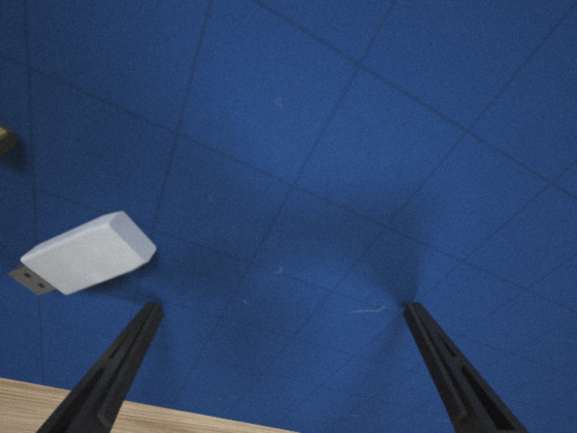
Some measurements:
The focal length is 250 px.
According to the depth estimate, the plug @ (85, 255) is 7.8cm from the camera.
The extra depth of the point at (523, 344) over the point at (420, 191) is 4.4cm.
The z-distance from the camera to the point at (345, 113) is 6.4cm.
